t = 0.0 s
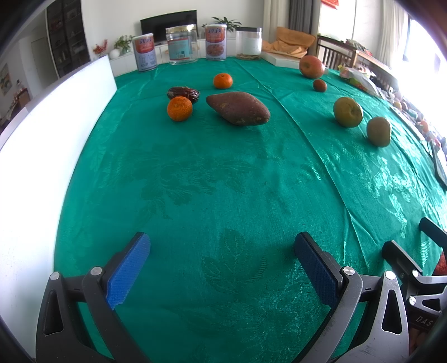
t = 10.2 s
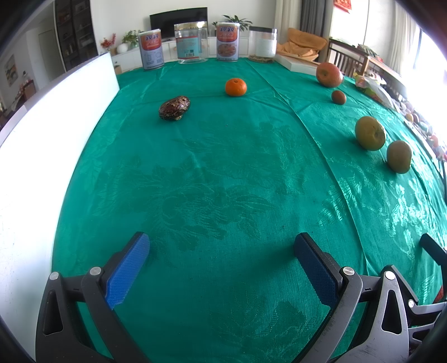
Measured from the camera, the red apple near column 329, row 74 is 11 inches away.
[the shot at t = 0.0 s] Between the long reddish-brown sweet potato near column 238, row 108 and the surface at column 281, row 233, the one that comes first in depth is the surface at column 281, row 233.
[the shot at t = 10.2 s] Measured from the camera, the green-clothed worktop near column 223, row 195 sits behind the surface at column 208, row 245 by 1 inch.
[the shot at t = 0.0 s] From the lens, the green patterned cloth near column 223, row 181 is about 6 inches away.
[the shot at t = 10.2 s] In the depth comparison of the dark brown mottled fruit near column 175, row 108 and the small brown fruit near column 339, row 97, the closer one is the dark brown mottled fruit.
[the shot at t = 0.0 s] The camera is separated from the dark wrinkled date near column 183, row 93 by 8 inches.
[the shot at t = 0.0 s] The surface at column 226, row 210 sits 5 inches from the camera.
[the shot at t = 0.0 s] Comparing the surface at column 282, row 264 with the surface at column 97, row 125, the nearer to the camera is the surface at column 282, row 264.
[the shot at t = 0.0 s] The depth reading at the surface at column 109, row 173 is 6 inches.
